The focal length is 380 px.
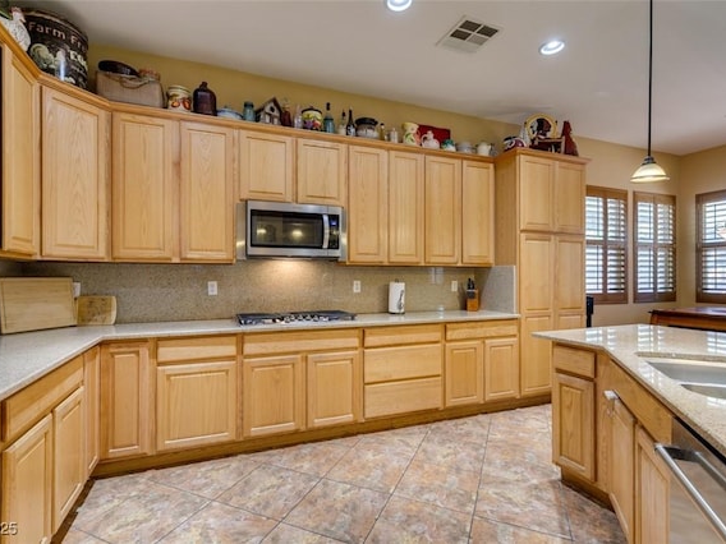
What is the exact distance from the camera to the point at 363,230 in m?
3.32

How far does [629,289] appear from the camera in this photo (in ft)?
16.6

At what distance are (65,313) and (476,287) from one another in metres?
3.58

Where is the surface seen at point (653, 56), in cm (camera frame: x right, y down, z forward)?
(222, -164, 297)

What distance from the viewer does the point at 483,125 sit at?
4228 millimetres

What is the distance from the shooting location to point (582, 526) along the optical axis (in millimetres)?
1977

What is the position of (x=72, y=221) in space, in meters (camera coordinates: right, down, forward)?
(-1.84, -0.32, 2.36)

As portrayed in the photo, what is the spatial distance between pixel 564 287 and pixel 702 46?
7.02ft

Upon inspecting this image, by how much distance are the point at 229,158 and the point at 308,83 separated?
3.66ft

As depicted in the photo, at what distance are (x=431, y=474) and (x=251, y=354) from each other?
1.45m

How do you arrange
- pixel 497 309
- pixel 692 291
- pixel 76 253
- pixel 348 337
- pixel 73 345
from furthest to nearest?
pixel 692 291 > pixel 497 309 > pixel 348 337 > pixel 76 253 > pixel 73 345

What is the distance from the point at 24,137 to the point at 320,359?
2233 millimetres

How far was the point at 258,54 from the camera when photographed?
2.93 meters

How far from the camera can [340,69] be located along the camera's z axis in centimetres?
317

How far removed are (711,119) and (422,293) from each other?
3654 mm

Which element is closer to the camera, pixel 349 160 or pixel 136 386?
pixel 136 386

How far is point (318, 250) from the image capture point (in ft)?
10.2

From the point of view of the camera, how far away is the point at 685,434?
3.71 feet

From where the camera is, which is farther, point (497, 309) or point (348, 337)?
point (497, 309)

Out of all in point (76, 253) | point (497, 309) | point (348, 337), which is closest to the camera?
point (76, 253)

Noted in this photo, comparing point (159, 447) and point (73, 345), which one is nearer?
point (73, 345)

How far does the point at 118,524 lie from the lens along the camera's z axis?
1932 millimetres

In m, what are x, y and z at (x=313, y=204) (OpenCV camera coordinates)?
(-0.41, -0.55, 3.12)
